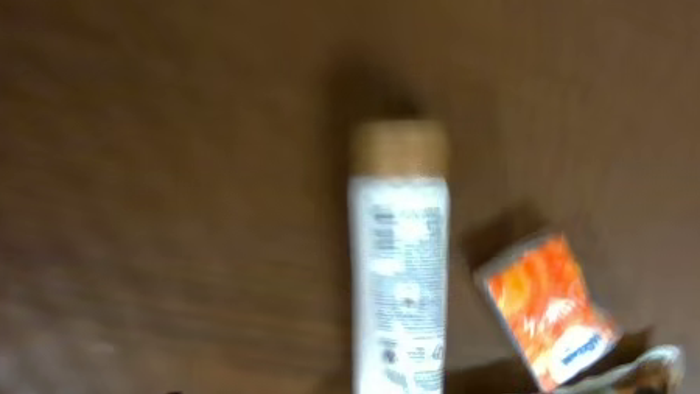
<question>Figure out the length of the small orange packet seen at [531, 282]. (Unit: cm)</question>
<answer>7.7</answer>
<question>Give me the width of the small orange packet seen at [531, 282], please. (Unit: cm)</question>
<answer>4.9</answer>
<question>Report the depth value at the small orange packet seen at [531, 282]. (Unit: cm)</question>
<answer>27.1</answer>
